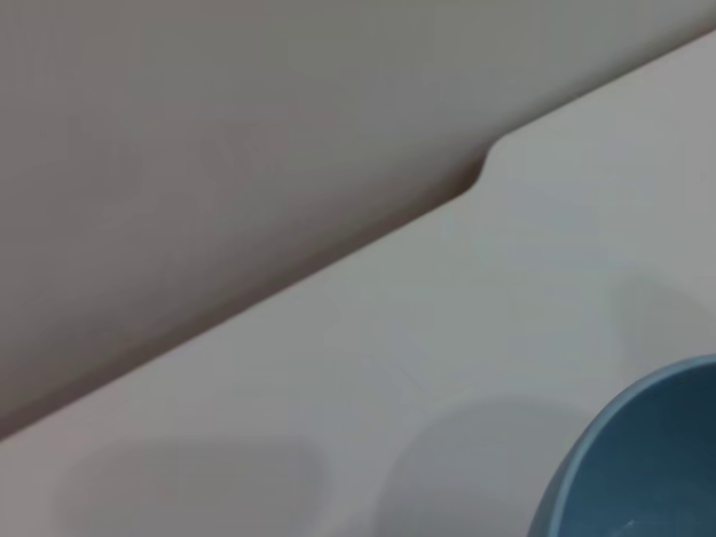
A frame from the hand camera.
What's the distance to the spot at pixel x=304, y=442 from the camera position?
=> About 0.302 m.
Tell me if the spot at pixel x=437, y=95 is nearer to the camera than 0.19 m.
=> Nope.
Find the distance between the spot at pixel x=126, y=510 and the camera.
=> About 0.276 m.
How far back from the lens is the spot at pixel x=54, y=176?
=> About 0.262 m.
Which is farther out, the spot at pixel x=411, y=231 or the spot at pixel x=411, y=401?
=> The spot at pixel x=411, y=231.
i need the depth for the spot at pixel x=598, y=260
=> About 0.387 m.
